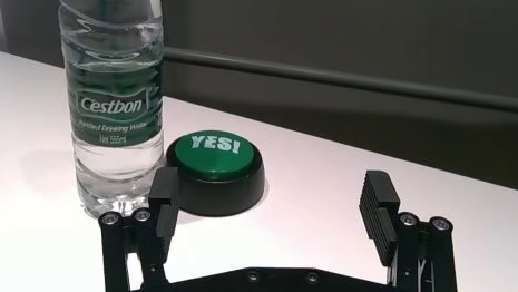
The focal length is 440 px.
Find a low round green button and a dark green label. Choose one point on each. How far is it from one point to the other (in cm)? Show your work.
Low round green button: pixel (213, 155), depth: about 32.9 cm
Dark green label: pixel (114, 106), depth: about 26.2 cm
Offset across the image: about 6.4 cm
Depth offset = 32.9 - 26.2 = 6.7 cm
Total distance = sqrt(offset across the image^2 + depth offset^2) = sqrt(6.4^2 + 6.7^2) = 9.3 cm
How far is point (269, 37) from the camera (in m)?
0.877
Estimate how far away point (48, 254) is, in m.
0.282
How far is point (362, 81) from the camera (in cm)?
66.4
